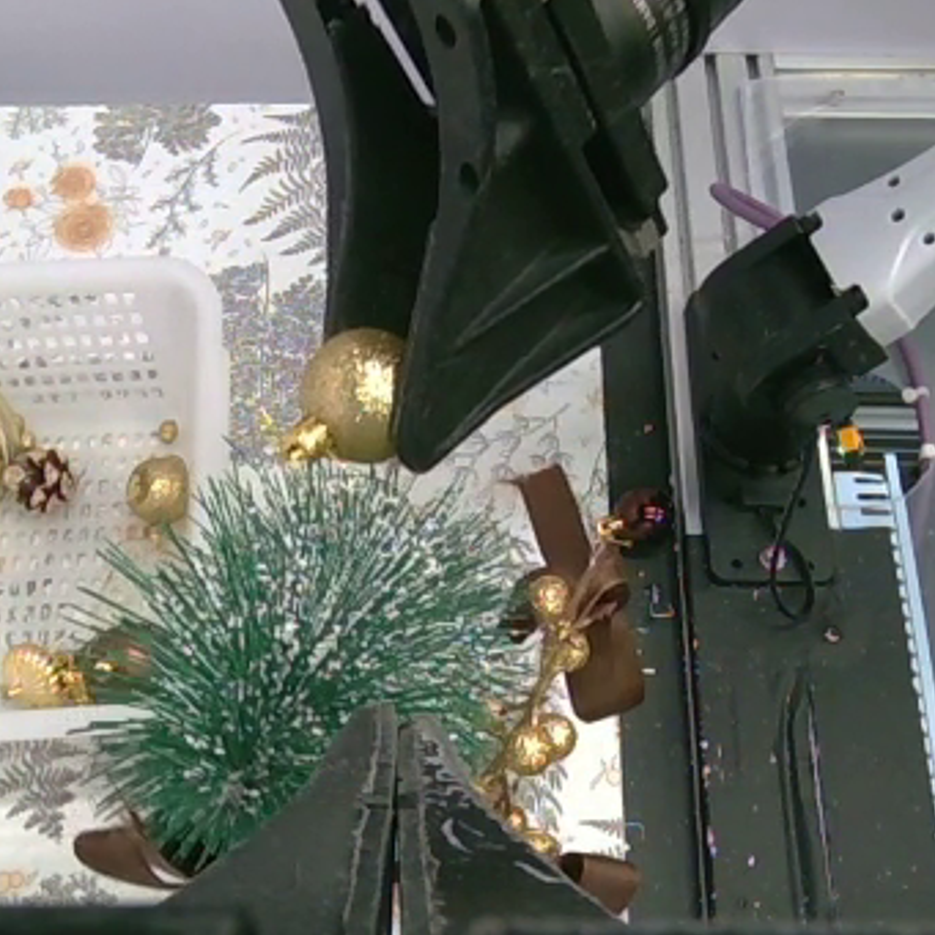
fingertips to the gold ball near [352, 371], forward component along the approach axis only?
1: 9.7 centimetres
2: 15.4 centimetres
2: 15.4 centimetres
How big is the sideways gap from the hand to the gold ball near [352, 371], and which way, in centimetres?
1.4 centimetres left
